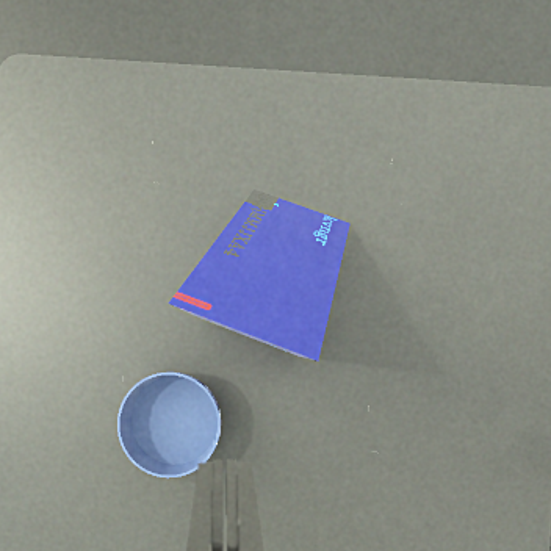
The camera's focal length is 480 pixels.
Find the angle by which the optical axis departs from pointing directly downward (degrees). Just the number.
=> 9
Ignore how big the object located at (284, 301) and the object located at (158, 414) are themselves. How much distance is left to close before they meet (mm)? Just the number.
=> 34
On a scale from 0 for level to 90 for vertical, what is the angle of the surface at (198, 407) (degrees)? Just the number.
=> 0
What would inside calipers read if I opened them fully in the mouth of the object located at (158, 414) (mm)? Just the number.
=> 58
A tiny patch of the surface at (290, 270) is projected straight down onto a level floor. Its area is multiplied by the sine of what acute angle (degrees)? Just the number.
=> 39
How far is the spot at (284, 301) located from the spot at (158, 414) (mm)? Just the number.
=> 125
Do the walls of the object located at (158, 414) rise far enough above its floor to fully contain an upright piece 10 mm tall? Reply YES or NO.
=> YES
